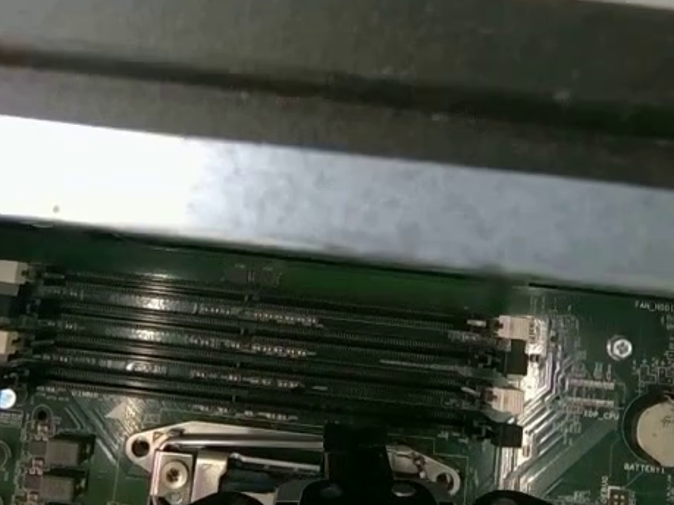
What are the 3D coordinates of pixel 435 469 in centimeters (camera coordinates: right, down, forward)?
(3.0, 6.6, 18.1)

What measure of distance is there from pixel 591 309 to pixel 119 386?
15.1 cm

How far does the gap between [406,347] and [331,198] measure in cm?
15.1

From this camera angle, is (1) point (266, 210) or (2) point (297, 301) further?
(2) point (297, 301)

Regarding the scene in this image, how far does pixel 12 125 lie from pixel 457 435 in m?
0.171

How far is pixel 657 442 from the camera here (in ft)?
0.592

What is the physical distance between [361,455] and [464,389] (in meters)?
0.054

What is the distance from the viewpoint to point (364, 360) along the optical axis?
183mm

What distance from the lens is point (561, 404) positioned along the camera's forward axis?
186mm

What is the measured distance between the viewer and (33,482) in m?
0.176

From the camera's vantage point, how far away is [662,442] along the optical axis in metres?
0.181

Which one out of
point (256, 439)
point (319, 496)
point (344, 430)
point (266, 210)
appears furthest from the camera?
point (256, 439)

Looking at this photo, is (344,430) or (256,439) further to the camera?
(256,439)

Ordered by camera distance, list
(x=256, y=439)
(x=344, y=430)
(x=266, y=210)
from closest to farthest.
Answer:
(x=266, y=210) → (x=344, y=430) → (x=256, y=439)

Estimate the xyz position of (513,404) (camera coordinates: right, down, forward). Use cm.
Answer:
(5.0, 4.3, 16.7)

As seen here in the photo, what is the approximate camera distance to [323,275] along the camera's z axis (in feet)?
0.605

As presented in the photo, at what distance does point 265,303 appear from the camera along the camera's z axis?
0.600 feet

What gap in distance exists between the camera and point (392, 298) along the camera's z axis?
18.5cm

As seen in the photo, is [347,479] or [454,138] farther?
[347,479]

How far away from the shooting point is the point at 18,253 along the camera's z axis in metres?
0.182

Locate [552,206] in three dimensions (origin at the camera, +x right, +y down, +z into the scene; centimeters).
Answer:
(1.4, -0.3, 3.8)

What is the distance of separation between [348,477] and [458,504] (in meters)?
0.073

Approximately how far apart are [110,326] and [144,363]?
0.051 feet
